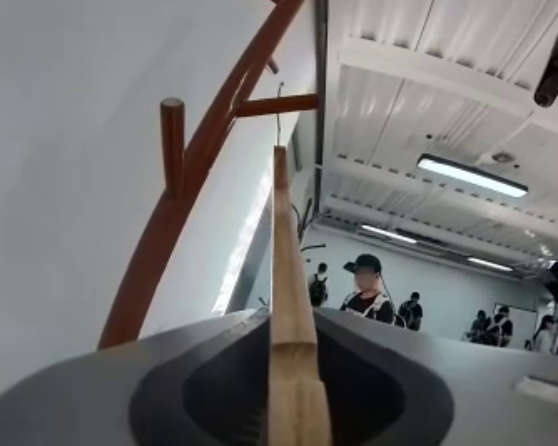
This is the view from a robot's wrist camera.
1. Locate a coat rack and estimate the distance from the camera (feet).
197,176, 0.8 feet
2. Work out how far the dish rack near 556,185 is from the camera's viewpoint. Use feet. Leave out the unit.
not found
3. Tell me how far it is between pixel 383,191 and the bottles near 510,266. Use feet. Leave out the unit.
no bottles in this image
